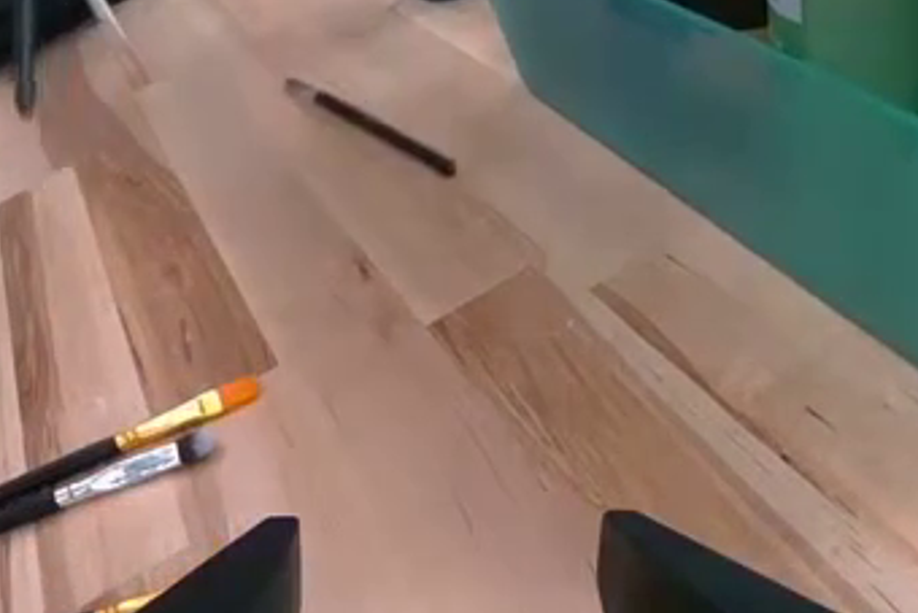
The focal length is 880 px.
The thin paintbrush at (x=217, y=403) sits 173 millimetres from the gripper's fingertips.
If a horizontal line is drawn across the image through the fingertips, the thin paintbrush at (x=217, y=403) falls above it.
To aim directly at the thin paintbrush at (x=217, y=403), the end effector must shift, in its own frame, down.
